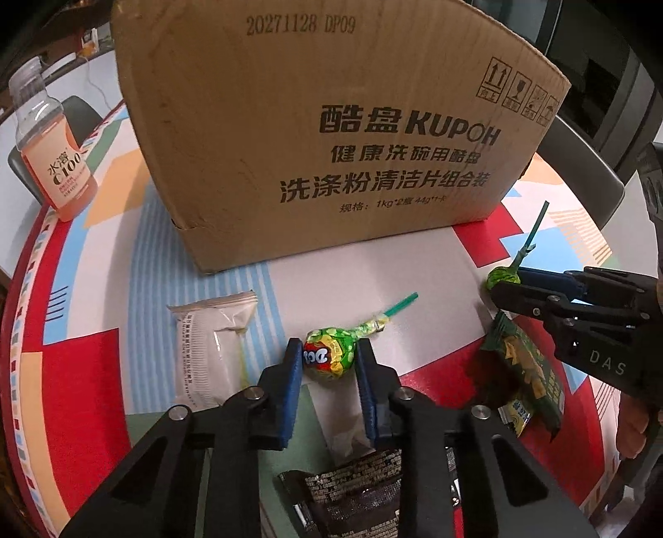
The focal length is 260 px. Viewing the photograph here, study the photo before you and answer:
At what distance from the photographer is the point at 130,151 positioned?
0.22 metres

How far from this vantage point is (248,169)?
0.09 meters

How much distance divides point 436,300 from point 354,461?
10.6 centimetres

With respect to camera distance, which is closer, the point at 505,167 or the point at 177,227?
the point at 177,227

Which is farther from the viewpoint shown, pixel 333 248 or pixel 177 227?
pixel 333 248

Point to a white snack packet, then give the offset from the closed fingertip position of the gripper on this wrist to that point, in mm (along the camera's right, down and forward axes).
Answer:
[211,352], offset (-50, -4, -32)

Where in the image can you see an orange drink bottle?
(52, 157)

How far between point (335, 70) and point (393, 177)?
65 mm

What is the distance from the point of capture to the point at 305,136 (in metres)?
0.08

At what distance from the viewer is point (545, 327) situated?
10.3 centimetres

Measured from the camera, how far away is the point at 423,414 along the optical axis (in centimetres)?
6.6

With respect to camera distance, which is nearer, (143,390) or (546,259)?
(143,390)

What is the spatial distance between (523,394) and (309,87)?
180mm

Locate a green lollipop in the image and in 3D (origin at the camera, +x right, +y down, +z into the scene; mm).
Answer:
(332, 356), at (2, 33, 109)

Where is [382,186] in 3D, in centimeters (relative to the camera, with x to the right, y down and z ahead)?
(2.7, -4.8, 12.0)

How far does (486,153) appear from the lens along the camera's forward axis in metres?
0.11

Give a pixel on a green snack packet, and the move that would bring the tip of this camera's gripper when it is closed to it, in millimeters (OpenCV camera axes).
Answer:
(526, 373), offset (112, 17, -26)

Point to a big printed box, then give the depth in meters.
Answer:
(332, 124), 0.081 meters

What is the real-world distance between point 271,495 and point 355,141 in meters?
0.16

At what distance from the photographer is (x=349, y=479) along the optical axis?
3.38 inches

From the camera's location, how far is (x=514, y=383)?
4.51 inches

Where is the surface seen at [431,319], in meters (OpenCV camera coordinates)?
(0.062, 0.023, 0.143)

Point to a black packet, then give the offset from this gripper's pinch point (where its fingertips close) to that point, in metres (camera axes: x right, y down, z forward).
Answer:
(352, 488), offset (0.011, 0.055, -0.047)
